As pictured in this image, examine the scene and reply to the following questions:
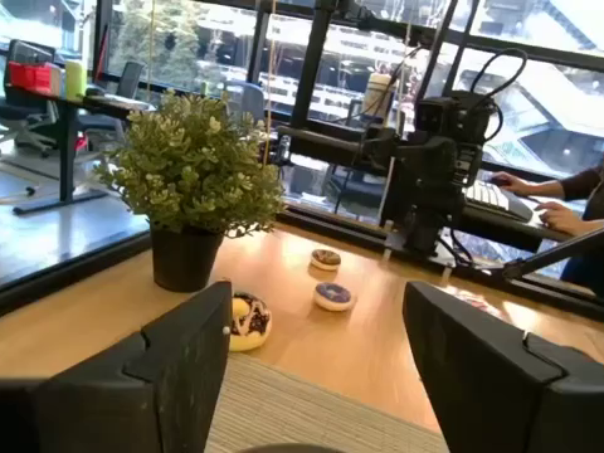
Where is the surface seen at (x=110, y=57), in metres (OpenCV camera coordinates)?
(-1.587, -1.396, 3.288)

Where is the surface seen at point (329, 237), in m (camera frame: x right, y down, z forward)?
(0.050, 0.021, 0.782)

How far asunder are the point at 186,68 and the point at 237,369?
3350 mm

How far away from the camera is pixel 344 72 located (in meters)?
2.804

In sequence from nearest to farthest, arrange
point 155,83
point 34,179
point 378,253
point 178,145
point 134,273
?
point 178,145 < point 134,273 < point 378,253 < point 34,179 < point 155,83

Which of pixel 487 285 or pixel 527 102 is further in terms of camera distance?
pixel 527 102

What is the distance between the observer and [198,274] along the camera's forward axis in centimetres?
47.2

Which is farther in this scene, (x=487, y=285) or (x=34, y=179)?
(x=34, y=179)

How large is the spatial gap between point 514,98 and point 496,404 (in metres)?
3.401

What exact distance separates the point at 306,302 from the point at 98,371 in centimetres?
46.5

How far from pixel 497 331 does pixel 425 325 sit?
0.025 metres

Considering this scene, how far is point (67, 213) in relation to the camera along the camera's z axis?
93.63 inches

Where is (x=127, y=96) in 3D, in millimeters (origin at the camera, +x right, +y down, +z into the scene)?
(-1362, -1014, 3116)

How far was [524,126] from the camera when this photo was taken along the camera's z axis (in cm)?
302.7

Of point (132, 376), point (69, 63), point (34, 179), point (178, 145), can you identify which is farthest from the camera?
point (34, 179)

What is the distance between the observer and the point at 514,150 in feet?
10.132

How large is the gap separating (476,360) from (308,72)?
1124 mm

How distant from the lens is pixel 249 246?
65.3 cm

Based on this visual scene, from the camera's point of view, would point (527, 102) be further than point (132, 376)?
Yes

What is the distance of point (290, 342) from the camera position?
0.426 m

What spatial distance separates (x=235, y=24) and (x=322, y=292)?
3.184 metres

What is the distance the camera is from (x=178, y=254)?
44.5 centimetres

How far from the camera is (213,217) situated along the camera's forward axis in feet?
1.322
